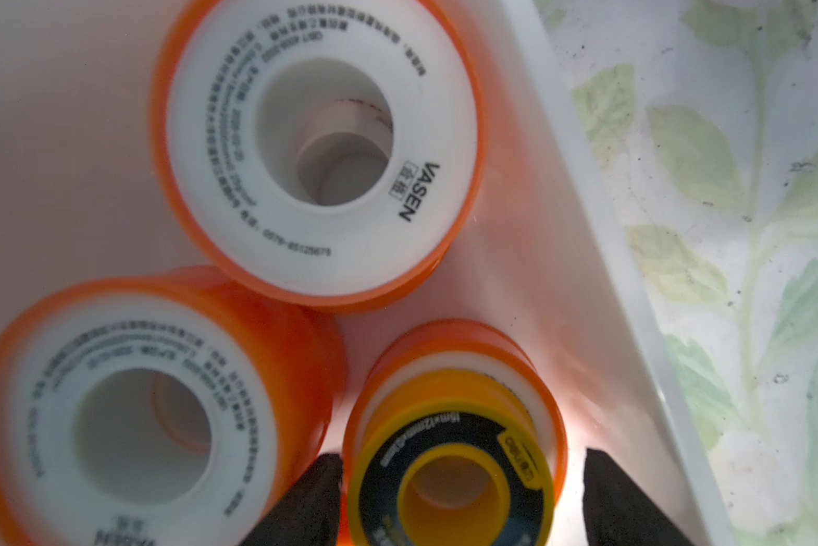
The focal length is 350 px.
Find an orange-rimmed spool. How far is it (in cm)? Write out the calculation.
Position in the image: (341, 37)
Opposite edges: (156, 69), (480, 181)
Apparent span = √((480 - 156)² + (181 - 69)²) = 343 px
Actual span ≈ 6.8 cm
Distance from the camera = focal length · actual span / apparent span = 350 · 6.8 / 343 = 6.9 cm
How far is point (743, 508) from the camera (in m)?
0.142
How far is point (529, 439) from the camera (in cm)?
8.0
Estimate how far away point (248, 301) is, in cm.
8.5
